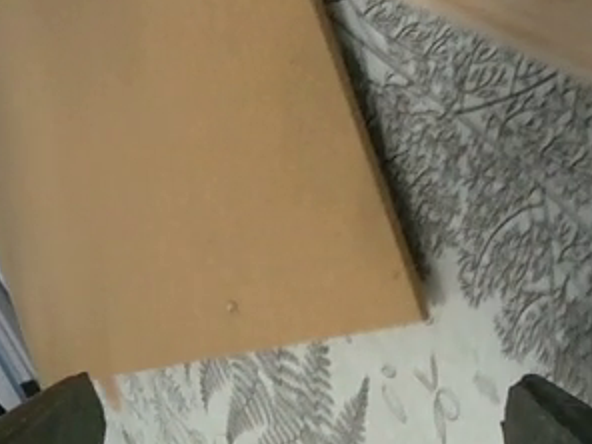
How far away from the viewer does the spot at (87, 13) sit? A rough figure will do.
287 millimeters.
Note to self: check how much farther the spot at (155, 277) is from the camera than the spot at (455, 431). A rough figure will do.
116 millimeters.
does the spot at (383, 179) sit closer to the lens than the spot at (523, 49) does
No.
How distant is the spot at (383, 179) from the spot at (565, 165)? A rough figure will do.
44 millimeters.
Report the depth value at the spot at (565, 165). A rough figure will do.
140 millimeters.
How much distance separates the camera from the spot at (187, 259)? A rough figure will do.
272 millimeters.
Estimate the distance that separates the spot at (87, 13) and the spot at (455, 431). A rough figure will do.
183 millimeters.
